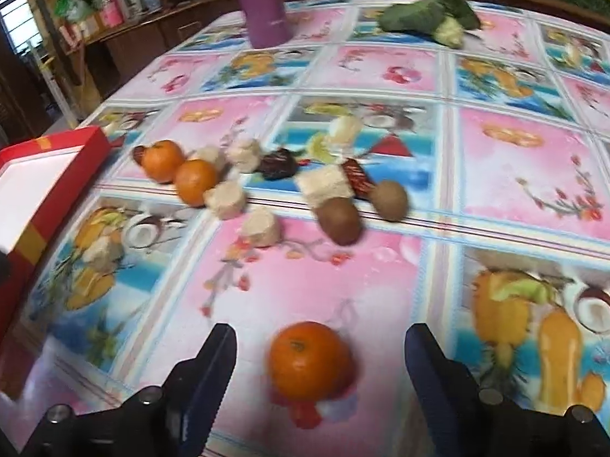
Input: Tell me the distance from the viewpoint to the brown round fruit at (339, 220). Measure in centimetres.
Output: 17.5 centimetres
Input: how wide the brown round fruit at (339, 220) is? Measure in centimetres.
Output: 2.1 centimetres
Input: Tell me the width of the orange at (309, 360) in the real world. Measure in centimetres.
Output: 3.2 centimetres
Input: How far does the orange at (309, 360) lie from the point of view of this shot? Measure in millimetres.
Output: 119 millimetres
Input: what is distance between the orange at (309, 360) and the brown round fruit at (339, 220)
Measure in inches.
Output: 3.2 inches
